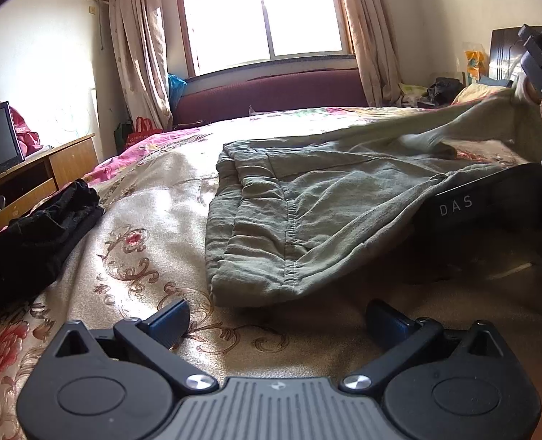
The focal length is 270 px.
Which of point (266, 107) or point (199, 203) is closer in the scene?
point (199, 203)

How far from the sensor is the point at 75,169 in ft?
3.92

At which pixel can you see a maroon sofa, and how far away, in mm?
(268, 94), 2062 mm

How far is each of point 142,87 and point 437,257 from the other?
257.8cm

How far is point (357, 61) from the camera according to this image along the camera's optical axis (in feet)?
6.06

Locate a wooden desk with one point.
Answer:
(40,170)

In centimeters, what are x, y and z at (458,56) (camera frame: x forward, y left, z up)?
(132.7, -133.6, 122.7)

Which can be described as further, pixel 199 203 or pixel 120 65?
pixel 120 65

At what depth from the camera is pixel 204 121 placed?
7.091 ft

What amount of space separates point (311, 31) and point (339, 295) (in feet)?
8.43

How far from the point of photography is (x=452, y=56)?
1.42m

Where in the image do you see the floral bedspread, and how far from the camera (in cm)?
(138, 220), 26.8 cm

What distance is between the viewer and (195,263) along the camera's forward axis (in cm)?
19.5

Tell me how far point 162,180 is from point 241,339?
0.32 meters

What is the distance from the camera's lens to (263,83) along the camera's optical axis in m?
2.04

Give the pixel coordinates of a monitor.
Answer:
(1, 137)

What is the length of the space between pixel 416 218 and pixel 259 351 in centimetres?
11.2

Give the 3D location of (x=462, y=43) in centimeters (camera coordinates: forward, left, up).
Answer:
(121.7, -131.5, 128.7)

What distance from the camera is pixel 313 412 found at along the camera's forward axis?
49 millimetres

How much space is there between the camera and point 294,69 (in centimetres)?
207.0

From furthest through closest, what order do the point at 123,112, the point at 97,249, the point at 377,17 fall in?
the point at 123,112
the point at 377,17
the point at 97,249
